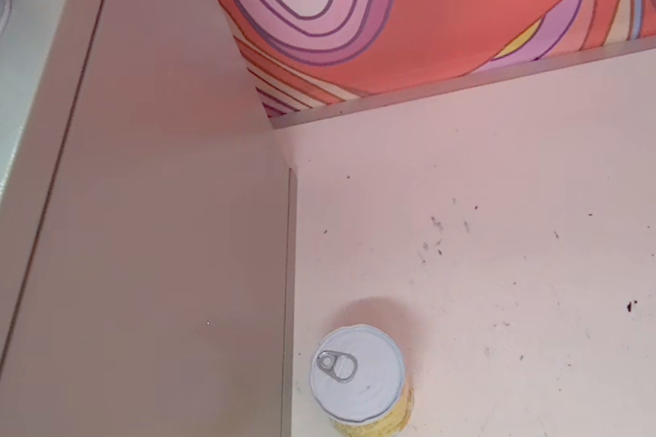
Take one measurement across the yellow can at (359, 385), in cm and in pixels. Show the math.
Actual span ~ 7.2 cm
Edge pixels: (325, 412), (402, 354)
Span in pixels = sqrt((402 - 325)**2 + (412 - 354)**2) = 96 px
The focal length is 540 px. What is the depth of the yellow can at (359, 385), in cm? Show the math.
Depth = focal length * actual span / span in pixels = 540 * 7.2 / 96 = 40.5 cm
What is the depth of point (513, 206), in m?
0.50
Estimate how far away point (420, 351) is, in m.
0.47
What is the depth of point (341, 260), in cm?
54.0
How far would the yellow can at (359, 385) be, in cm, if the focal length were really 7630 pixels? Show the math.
Depth = focal length * actual span / span in pixels = 7630 * 7.2 / 96 = 572.2 cm
